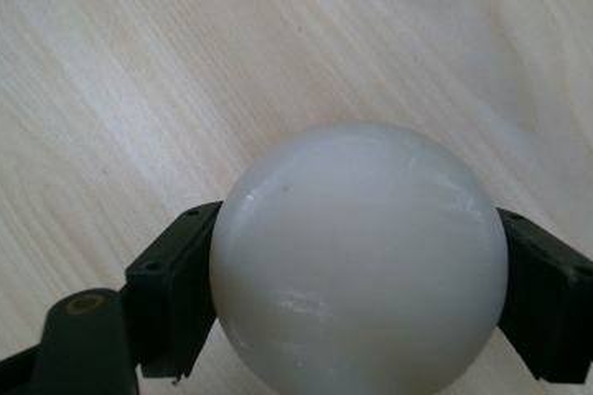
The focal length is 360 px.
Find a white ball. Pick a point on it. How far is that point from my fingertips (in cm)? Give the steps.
Where the fingertips would meet: pixel (340, 218), depth ≈ 11.2 cm
White ball: pixel (359, 246), depth ≈ 7.0 cm
Forward = object depth − fingertip depth = 7.0 − 11.2 = -4.2 cm
Right of the fingertips ≈ 0.0 cm
Down from the fingertips ≈ 0.3 cm
Straight-line distance = √(forward² + right² + down²) = √((-4.2)² + 0.0² + 0.3²) = 4.2 cm
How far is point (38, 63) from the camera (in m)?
0.138
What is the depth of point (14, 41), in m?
0.138
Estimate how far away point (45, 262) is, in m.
0.144
